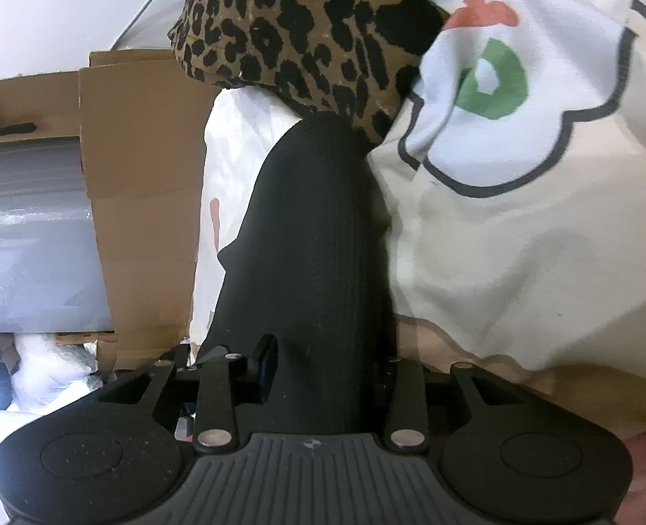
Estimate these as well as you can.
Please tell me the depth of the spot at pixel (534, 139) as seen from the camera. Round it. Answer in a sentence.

The spot at pixel (534, 139) has a depth from the camera of 8 centimetres.

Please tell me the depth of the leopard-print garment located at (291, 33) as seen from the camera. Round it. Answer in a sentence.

The leopard-print garment located at (291, 33) has a depth from the camera of 14 centimetres.

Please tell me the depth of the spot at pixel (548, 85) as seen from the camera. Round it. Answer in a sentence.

The spot at pixel (548, 85) has a depth from the camera of 7 centimetres.

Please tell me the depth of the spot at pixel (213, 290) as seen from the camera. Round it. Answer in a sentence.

The spot at pixel (213, 290) has a depth from the camera of 48 centimetres.

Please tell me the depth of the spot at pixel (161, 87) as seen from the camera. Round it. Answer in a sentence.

The spot at pixel (161, 87) has a depth from the camera of 36 centimetres.

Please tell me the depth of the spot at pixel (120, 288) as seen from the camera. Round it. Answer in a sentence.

The spot at pixel (120, 288) has a depth from the camera of 66 centimetres.

